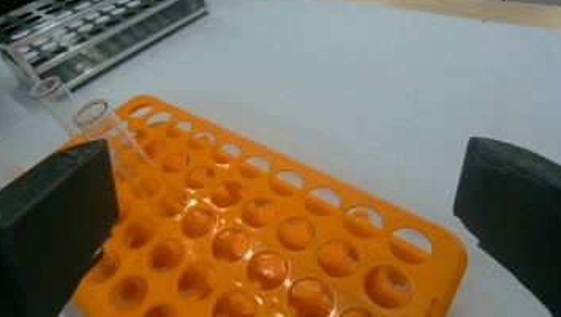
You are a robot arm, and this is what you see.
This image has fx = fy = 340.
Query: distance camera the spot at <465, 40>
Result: 13.8 inches
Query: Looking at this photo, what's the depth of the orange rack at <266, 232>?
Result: 6.5 inches
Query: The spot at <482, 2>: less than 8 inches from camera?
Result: No
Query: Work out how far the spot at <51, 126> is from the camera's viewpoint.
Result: 13.0 inches
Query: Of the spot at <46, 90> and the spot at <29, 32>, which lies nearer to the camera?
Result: The spot at <46, 90>
